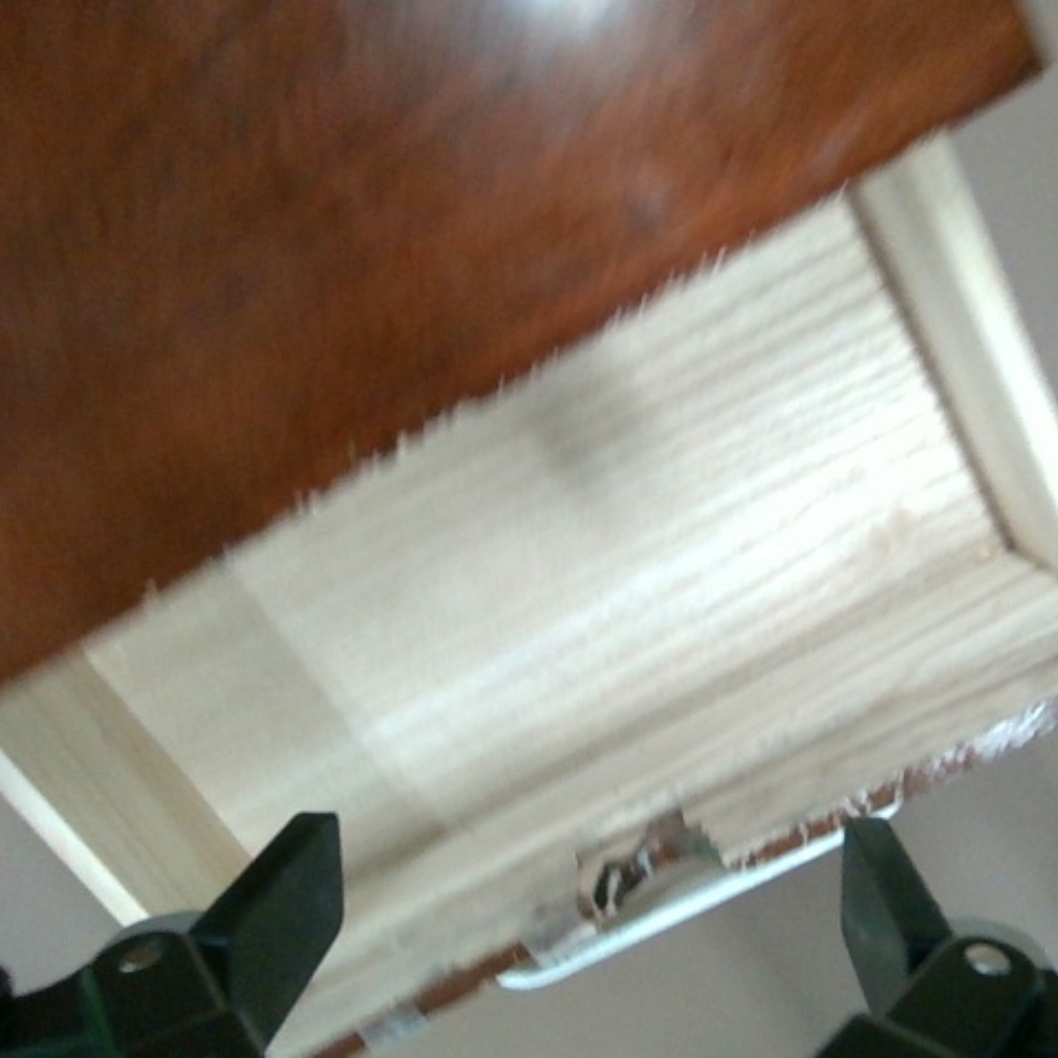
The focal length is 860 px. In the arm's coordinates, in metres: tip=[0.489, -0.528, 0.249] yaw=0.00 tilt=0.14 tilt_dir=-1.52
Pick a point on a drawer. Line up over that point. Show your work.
Drawer: at (662, 638)
Going straight down, the gripper lands at: (613, 623)
Offset right in the picture ≈ 0.017 m
Offset up in the picture ≈ -0.005 m
Picture right, in the arm's axes = (cos(yaw), sin(yaw)) = (cos(0.00), sin(0.00)) = (1.000, 0.000)
Picture up, in the arm's axes = (-sin(yaw), cos(yaw)) = (0.000, 1.000)
Move = offset right * picture right + offset up * picture up = 0.017 * (1.000, 0.000) + (-0.005) * (0.000, 1.000) = (0.017, -0.005) m
New position = tip + move = (0.489, -0.528) + (0.017, -0.005) = (0.506, -0.533) m
Length of the move = sqrt(0.017^2 + (-0.005)^2) = 0.018 m
Lined up before moving (within 0.02 m)? 0.018 < 0.02, so yes
